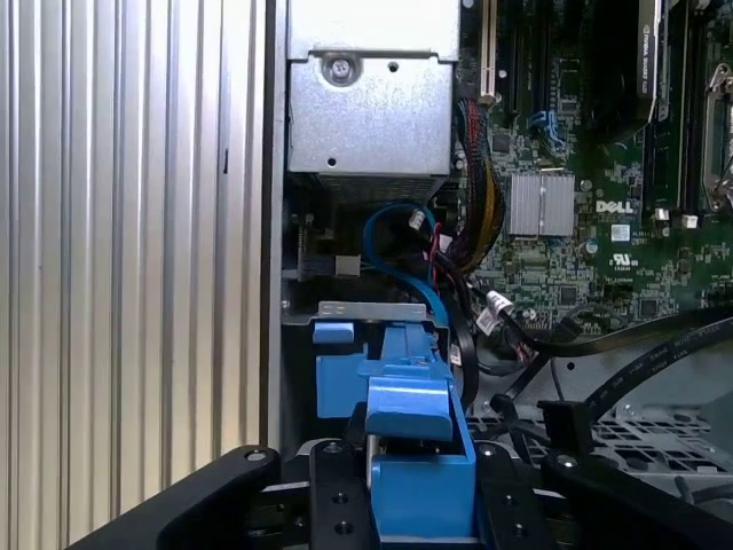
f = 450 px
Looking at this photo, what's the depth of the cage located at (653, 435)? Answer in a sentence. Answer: That's 0.297m.
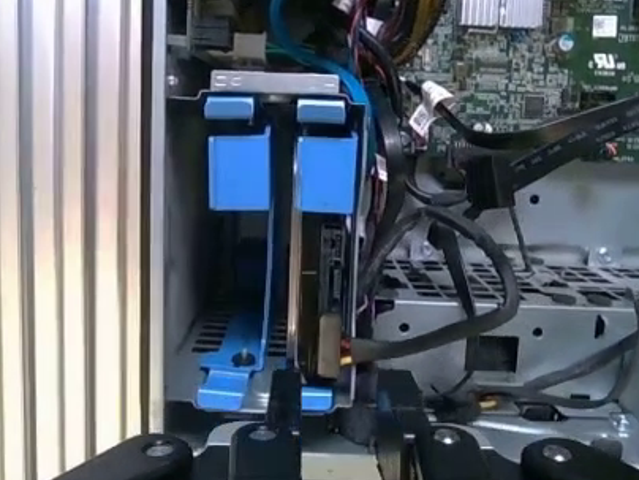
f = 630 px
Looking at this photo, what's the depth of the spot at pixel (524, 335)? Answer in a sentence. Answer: That's 0.291m.
